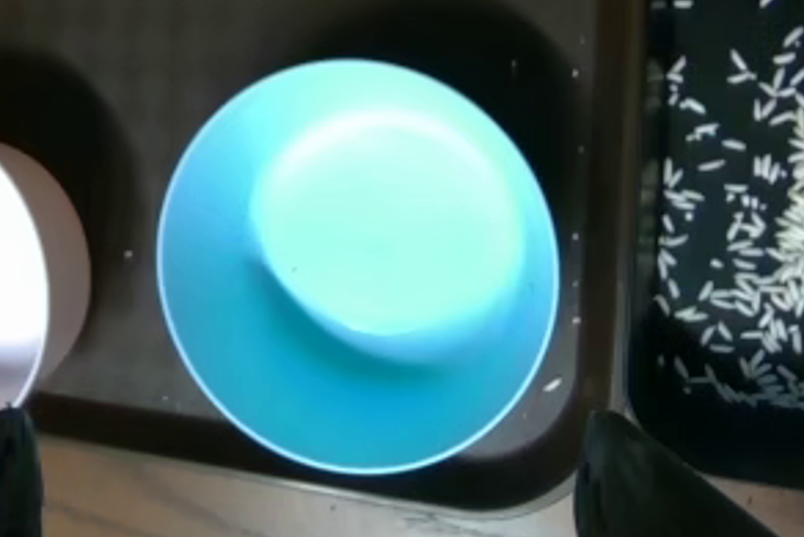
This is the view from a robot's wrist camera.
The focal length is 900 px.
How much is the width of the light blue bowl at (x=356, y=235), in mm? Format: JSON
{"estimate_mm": 122}

